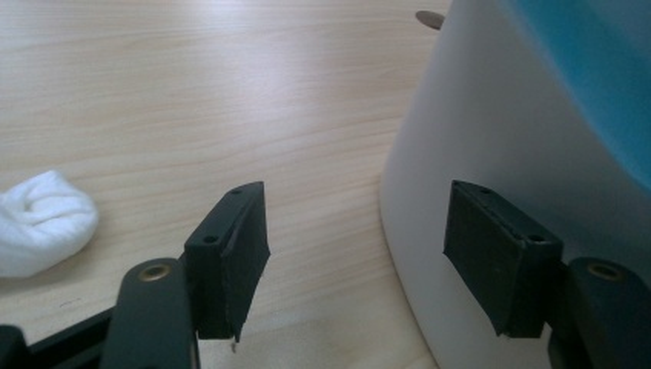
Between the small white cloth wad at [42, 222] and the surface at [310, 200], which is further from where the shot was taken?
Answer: surface at [310, 200]
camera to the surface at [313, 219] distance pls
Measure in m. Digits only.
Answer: 0.18
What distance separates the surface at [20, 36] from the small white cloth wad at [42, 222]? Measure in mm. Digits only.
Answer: 180
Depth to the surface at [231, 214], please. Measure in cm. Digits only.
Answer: 8
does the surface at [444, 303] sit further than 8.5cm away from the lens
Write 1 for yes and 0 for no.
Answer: 1
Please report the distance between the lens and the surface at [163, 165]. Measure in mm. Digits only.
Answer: 181
